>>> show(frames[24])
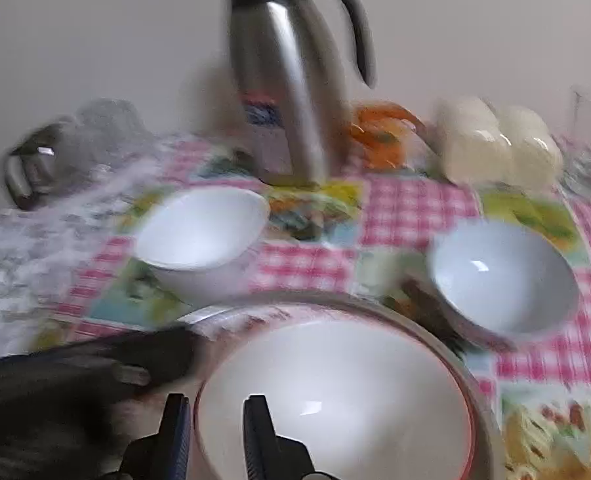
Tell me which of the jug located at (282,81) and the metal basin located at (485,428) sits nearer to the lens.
the metal basin
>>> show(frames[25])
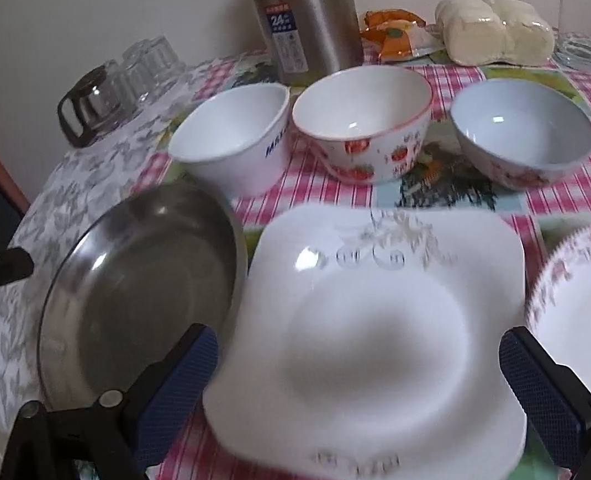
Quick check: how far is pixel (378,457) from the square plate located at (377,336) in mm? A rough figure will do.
roughly 73 millimetres
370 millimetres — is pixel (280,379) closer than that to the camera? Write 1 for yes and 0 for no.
1
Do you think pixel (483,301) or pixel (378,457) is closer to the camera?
pixel (378,457)
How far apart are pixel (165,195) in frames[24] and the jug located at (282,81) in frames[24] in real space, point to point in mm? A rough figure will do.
roughly 224 millimetres
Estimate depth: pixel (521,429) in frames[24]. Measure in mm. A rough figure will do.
roughly 216 millimetres
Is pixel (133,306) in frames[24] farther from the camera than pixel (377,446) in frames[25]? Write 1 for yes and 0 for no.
1
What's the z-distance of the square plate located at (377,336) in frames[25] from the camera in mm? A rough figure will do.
roughly 190 millimetres
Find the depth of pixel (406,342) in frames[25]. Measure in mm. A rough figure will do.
roughly 182 millimetres
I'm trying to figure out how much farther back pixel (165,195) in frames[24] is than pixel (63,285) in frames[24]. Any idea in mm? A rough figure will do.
roughly 116 millimetres
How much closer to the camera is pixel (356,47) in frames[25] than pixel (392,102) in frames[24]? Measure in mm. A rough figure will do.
198 millimetres
